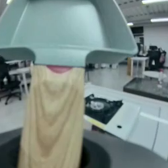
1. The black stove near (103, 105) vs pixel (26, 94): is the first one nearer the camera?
Yes.
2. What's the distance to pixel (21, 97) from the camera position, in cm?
~236.5 cm.
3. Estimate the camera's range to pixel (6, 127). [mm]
~1317 mm.
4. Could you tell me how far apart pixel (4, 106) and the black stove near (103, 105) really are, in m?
~2.466 m.
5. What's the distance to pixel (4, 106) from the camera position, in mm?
~1891 mm.
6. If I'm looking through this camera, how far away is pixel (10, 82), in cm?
~217.8 cm.
